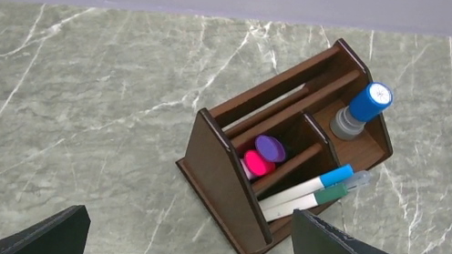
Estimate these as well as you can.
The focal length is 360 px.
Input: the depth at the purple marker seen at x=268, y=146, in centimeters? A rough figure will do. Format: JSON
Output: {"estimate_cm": 31}
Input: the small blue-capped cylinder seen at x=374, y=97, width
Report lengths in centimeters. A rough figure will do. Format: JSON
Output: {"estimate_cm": 3}
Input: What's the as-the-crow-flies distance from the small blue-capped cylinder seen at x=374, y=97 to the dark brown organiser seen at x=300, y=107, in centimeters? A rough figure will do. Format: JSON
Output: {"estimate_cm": 7}
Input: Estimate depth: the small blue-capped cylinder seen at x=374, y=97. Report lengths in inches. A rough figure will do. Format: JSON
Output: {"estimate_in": 13}
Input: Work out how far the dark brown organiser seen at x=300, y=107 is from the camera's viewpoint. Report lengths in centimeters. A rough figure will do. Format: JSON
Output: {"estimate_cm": 34}
